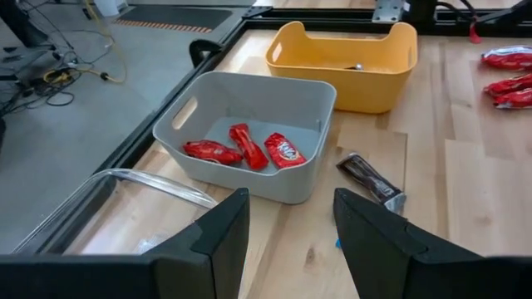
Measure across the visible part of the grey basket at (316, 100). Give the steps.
True size ≈ 15.3 cm
Edges: (225, 187), (255, 75)
Apparent size = √((255 − 225)² + (187 − 75)²) = 116 px
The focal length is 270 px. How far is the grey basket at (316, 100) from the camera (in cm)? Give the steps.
Depth = focal length × true size / apparent size = 270 × 15.3 / 116 = 35.6 cm
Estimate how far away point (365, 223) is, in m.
0.079
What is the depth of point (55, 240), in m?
0.312
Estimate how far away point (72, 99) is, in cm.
220.6
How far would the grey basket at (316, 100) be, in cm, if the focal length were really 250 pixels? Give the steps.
Depth = focal length × true size / apparent size = 250 × 15.3 / 116 = 33.0 cm
